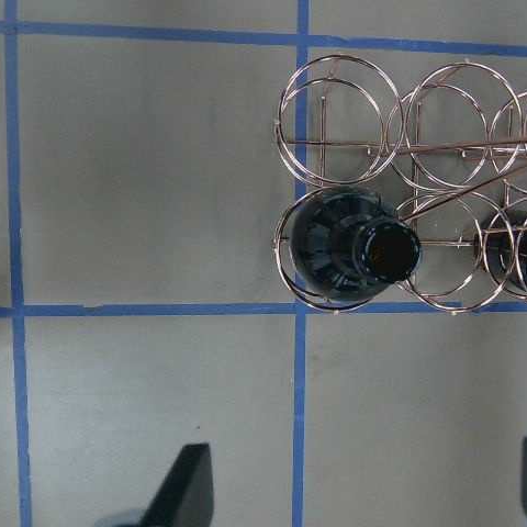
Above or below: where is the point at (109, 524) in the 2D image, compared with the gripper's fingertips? Below
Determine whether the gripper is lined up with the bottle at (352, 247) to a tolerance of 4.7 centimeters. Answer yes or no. No
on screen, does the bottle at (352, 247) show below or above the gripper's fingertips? Above
